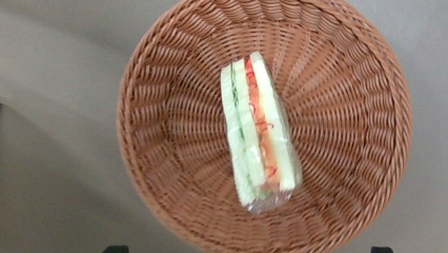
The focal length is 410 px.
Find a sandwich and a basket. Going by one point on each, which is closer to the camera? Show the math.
Sandwich: at (258, 132), depth ~ 36.5 cm
Basket: at (365, 179), depth ~ 43.2 cm
Compare the depths: 36.5 < 43.2
Closer: sandwich
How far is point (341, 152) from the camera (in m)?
0.446
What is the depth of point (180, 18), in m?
0.382
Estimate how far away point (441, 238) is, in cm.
47.9
